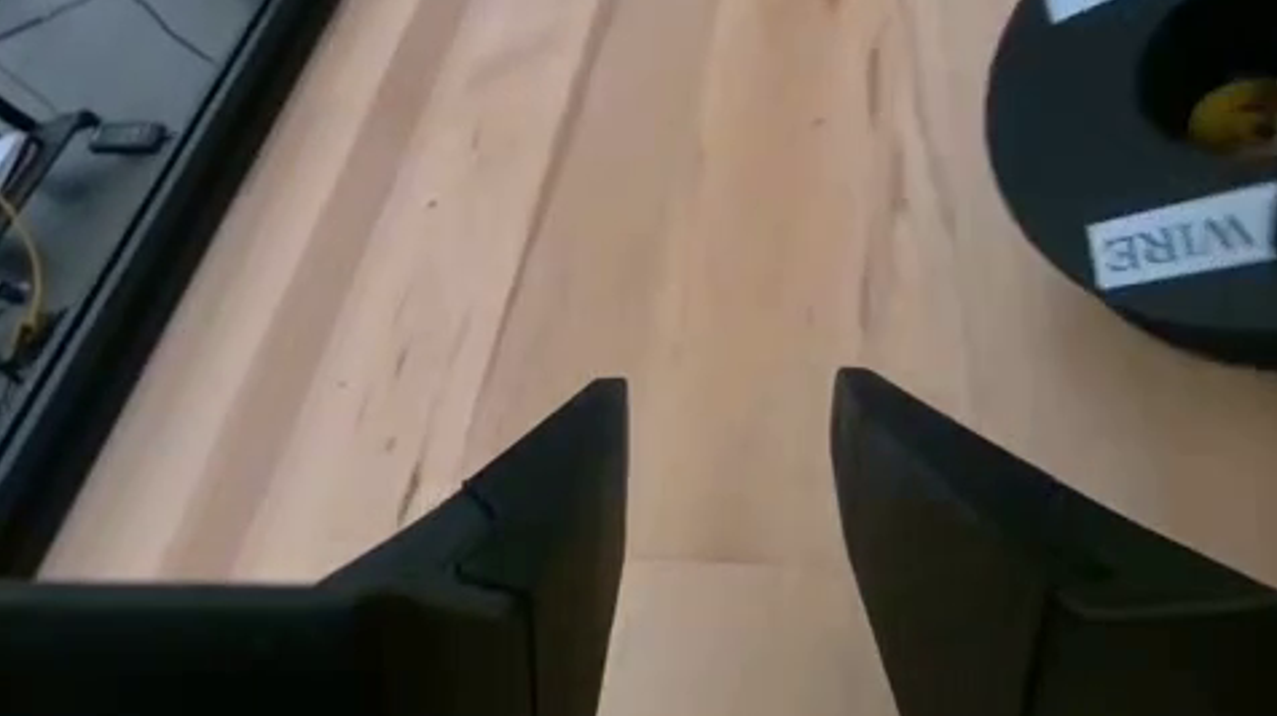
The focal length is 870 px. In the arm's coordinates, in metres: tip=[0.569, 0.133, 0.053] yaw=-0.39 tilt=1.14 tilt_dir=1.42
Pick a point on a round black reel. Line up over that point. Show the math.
Round black reel: at (1103, 73)
Where the gripper would land: (855, 546)
Error right in the image ~ 0.057 m
Error up in the image ~ 0.045 m
Image right, in the arm's axes = (cos(yaw), sin(yaw)) = (cos(-0.39), sin(-0.39)) = (0.925, -0.380)
Image up, in the arm's axes = (-sin(yaw), cos(yaw)) = (0.380, 0.925)
Move = error right * image right + error up * image up = 0.057 * (0.925, -0.380) + 0.045 * (0.380, 0.925) = (0.070, 0.020) m
New position = tip + move = (0.569, 0.133) + (0.070, 0.020) = (0.639, 0.153) m
Length of the move = sqrt(0.070**2 + 0.020**2) = 0.073 m
Already lined up (within 0.02 m)? 0.073 >= 0.02, so no
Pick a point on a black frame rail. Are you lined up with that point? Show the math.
Black frame rail: at (14, 508)
Where the gripper would land: (855, 546)
Error right in the image ~ -0.224 m
Error up in the image ~ 0.047 m
Image right, in the arm's axes = (cos(yaw), sin(yaw)) = (cos(-0.39), sin(-0.39)) = (0.925, -0.380)
Image up, in the arm's axes = (-sin(yaw), cos(yaw)) = (0.380, 0.925)
Move = error right * image right + error up * image up = -0.224 * (0.925, -0.380) + 0.047 * (0.380, 0.925) = (-0.189, 0.129) m
New position = tip + move = (0.569, 0.133) + (-0.189, 0.129) = (0.380, 0.262) m
Length of the move = sqrt((-0.189)**2 + 0.129**2) = 0.229 m
Lined up (within 0.02 m)? 0.229 >= 0.02, so no
